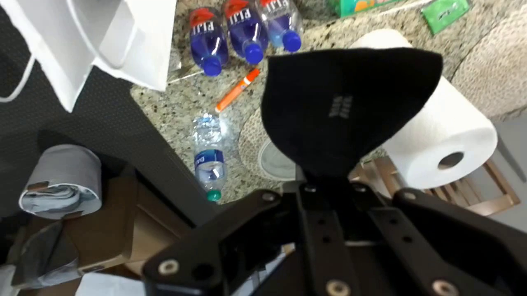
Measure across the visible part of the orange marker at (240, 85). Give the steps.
Actual size ≈ 12.3 cm
Edges: (215, 110), (258, 69)
Size in pixels = sqrt((258 - 215)^2 + (110 - 69)^2) = 59 px
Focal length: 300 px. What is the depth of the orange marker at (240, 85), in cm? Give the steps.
Depth = focal length * actual size / size in pixels = 300 * 12.3 / 59 = 62.5 cm
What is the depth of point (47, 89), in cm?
144.7
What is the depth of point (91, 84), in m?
1.459
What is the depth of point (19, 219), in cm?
209.4
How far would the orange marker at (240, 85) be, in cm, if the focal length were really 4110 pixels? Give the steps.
Depth = focal length * actual size / size in pixels = 4110 * 12.3 / 59 = 856.8 cm
